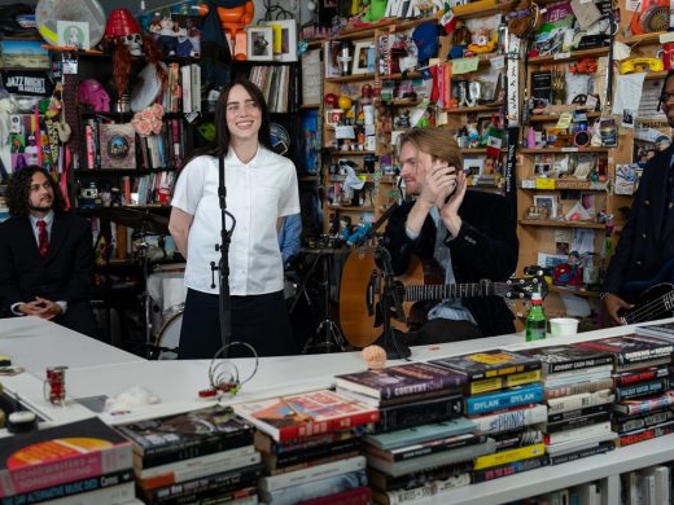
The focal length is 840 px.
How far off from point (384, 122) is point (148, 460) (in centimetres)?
533

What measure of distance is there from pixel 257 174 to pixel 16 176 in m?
2.12

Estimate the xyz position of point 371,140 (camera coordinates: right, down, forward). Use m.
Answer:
(0.27, -0.89, 6.72)

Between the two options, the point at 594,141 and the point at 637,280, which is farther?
the point at 594,141

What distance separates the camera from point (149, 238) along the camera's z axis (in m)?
6.27

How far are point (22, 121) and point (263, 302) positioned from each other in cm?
353

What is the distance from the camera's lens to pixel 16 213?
4.65m

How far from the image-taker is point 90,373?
236cm

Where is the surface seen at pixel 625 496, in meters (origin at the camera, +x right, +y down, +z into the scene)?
(0.75, 0.63, 2.20)

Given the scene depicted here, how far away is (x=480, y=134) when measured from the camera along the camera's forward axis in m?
5.82

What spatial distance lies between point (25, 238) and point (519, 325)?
3.02 meters

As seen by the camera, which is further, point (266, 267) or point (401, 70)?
point (401, 70)

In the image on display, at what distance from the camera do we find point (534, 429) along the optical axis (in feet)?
6.76

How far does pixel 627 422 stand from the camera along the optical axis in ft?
7.35

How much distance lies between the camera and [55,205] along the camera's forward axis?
468 centimetres

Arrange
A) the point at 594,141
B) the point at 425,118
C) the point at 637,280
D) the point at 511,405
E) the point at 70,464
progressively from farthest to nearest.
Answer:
1. the point at 425,118
2. the point at 594,141
3. the point at 637,280
4. the point at 511,405
5. the point at 70,464

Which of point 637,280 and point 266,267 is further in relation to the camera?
point 637,280

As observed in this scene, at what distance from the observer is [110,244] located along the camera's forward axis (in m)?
6.14

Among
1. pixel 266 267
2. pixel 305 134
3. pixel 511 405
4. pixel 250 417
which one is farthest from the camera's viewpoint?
pixel 305 134

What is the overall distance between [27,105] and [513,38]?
338 centimetres

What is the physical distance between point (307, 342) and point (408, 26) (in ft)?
8.14

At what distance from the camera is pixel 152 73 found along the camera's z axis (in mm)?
6364

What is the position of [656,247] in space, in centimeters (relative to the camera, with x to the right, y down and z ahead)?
(139, -2, 369)
